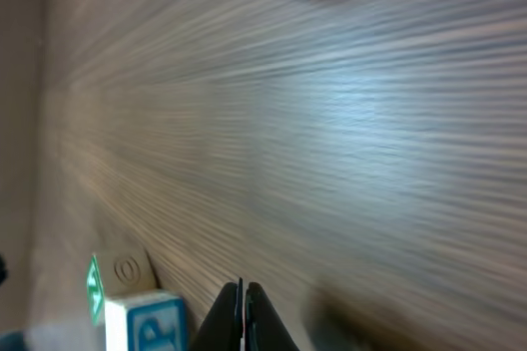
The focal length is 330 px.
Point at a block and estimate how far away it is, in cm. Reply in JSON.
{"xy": [145, 322], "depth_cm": 14.3}
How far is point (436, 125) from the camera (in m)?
0.07
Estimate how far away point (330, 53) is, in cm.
9.5
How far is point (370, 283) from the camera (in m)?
0.08
